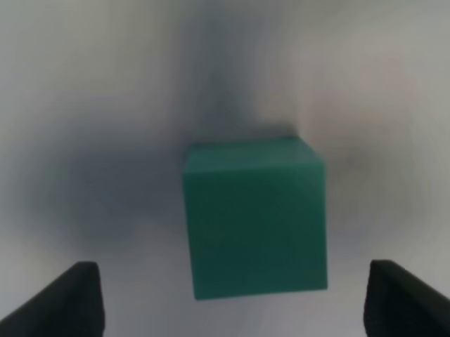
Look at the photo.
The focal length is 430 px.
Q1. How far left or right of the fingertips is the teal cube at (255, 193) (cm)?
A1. 0.4cm to the right

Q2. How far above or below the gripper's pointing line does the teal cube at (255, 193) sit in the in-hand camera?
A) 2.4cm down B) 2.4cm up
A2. B

